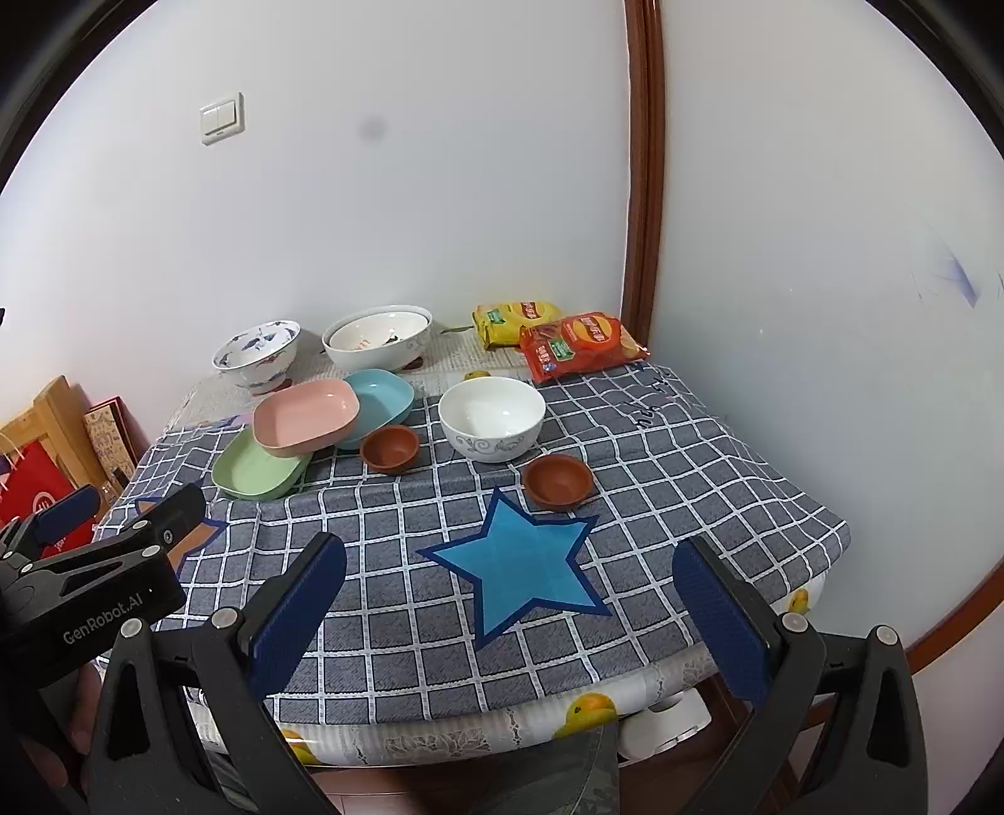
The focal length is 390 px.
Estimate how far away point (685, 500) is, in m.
0.395
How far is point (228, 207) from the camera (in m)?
0.494
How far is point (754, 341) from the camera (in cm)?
51.7
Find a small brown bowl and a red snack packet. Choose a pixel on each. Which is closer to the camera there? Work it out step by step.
Small brown bowl: pixel (556, 482), depth: about 41.2 cm
Red snack packet: pixel (583, 343), depth: about 58.9 cm
Depths: 41.2 < 58.9
Answer: small brown bowl
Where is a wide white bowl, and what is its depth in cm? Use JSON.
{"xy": [263, 363], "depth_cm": 53.2}
